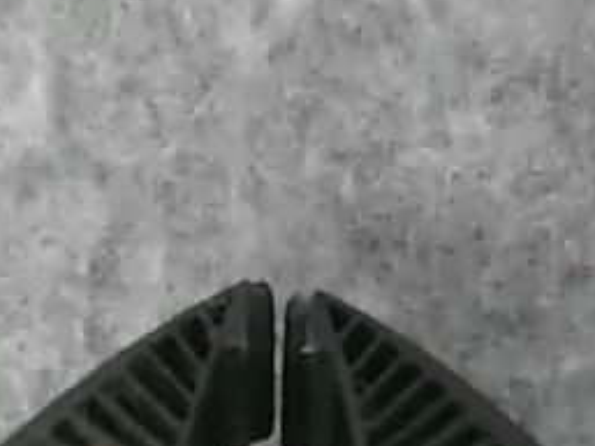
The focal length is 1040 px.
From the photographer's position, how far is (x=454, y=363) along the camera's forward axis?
14.0 cm

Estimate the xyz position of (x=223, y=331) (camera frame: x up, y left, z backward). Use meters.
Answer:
(-0.012, 0.008, -0.119)

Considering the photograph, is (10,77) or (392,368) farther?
(10,77)

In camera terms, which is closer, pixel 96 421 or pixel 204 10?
pixel 96 421

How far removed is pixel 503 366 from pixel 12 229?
6.8cm

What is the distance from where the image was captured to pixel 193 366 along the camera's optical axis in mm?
116

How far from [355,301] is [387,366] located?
2.3 centimetres

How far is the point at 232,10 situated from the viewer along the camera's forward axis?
0.467ft

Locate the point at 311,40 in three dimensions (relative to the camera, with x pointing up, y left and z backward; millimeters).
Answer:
(25, -2, -142)

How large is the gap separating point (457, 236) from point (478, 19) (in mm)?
30

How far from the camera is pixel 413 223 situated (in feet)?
0.459

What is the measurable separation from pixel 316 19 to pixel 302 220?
0.028m

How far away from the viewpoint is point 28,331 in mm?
143

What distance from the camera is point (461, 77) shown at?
14.0 cm

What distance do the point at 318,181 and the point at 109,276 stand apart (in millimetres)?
31

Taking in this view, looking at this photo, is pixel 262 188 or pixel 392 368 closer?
pixel 392 368

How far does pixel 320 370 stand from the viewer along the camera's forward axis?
0.119 metres

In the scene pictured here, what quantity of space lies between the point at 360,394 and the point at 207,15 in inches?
2.31

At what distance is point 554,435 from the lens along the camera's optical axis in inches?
5.45

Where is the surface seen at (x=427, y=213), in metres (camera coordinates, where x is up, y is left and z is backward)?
(0.001, -0.017, -0.140)

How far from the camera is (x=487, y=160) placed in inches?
5.50
